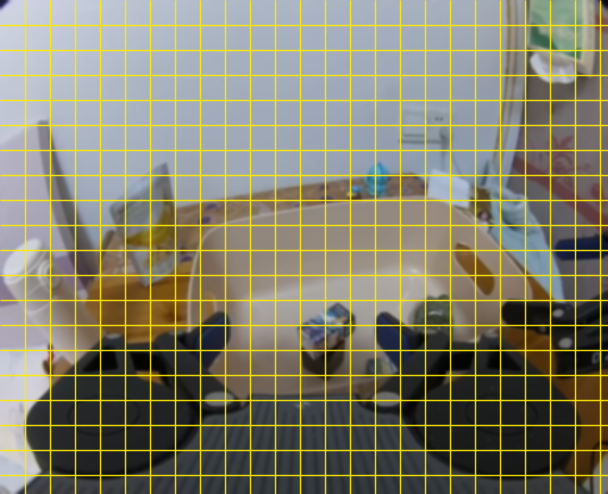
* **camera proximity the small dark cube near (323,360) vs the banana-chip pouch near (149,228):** small dark cube
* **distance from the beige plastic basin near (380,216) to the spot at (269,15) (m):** 0.430
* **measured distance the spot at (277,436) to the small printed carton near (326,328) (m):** 0.197
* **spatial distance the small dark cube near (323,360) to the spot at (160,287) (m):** 0.275
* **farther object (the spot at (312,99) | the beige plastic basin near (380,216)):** spot at (312,99)
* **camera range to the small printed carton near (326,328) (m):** 0.241
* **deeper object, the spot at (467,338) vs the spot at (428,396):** spot at (467,338)
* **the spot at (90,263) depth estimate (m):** 0.555
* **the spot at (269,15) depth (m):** 0.395
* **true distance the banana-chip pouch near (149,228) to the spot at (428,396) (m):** 0.393
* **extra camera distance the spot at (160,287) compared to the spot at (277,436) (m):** 0.337
